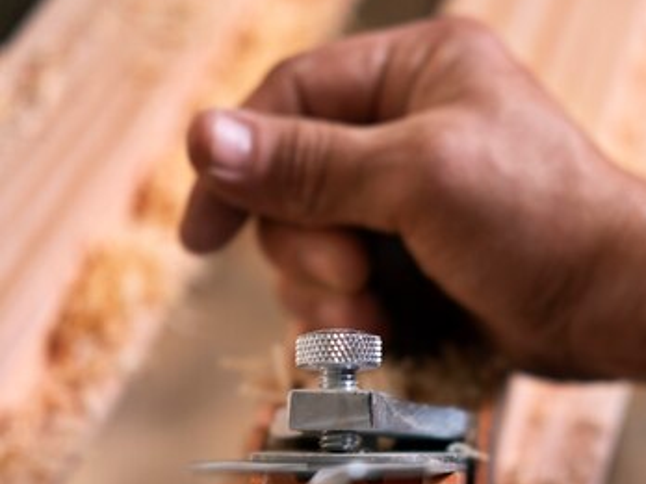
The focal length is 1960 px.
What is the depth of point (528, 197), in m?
0.593
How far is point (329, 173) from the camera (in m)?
0.607
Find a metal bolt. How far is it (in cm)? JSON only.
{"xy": [338, 369], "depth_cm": 46.5}
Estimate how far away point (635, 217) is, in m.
0.595
